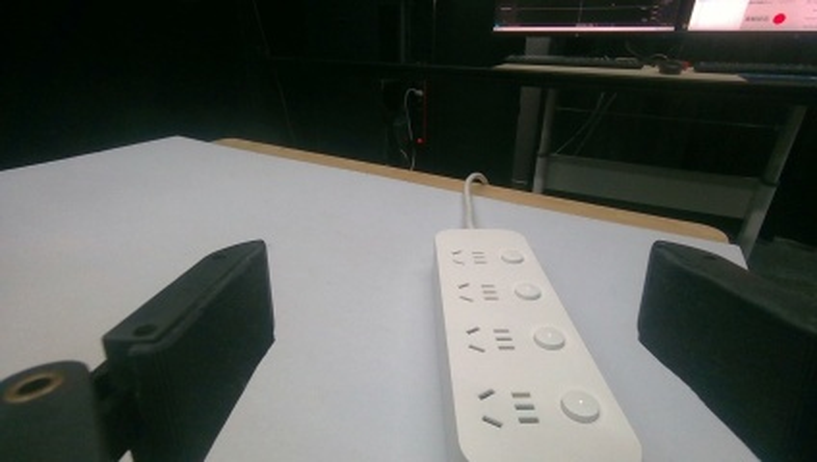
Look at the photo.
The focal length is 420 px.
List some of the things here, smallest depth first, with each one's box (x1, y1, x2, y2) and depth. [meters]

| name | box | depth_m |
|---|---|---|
| white power strip | [435, 229, 642, 462] | 0.182 |
| black computer mouse | [657, 60, 684, 75] | 1.209 |
| black keyboard | [694, 62, 817, 75] | 1.245 |
| black keyboard | [505, 56, 644, 69] | 1.454 |

